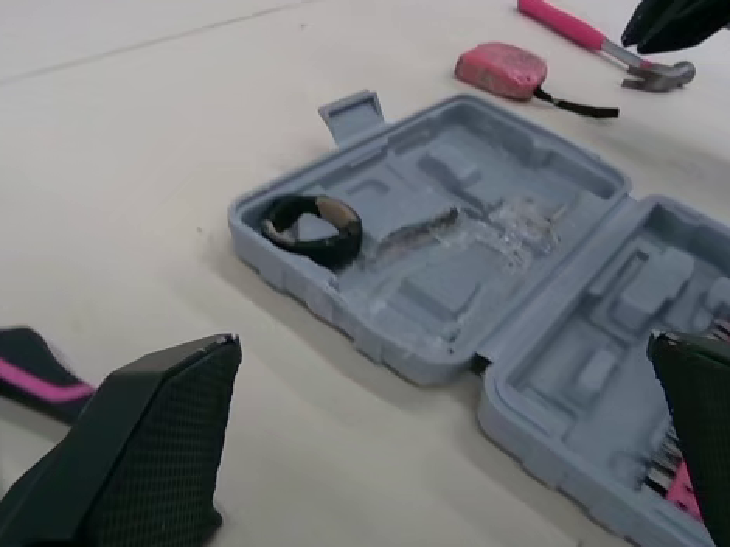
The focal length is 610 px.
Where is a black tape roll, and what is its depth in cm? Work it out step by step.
Location: (336, 250)
Endpoints: (268, 207), (359, 245)
Apparent size = √((359 − 268)² + (245 − 207)²) = 99 px
Actual size ≈ 4.3 cm
Distance from the camera = focal length × actual size / apparent size = 610 × 4.3 / 99 = 26.5 cm
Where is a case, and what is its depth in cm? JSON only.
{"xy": [510, 261], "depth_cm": 28.9}
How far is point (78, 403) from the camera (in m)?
0.188
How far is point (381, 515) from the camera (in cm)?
19.3
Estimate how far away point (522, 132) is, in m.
0.363
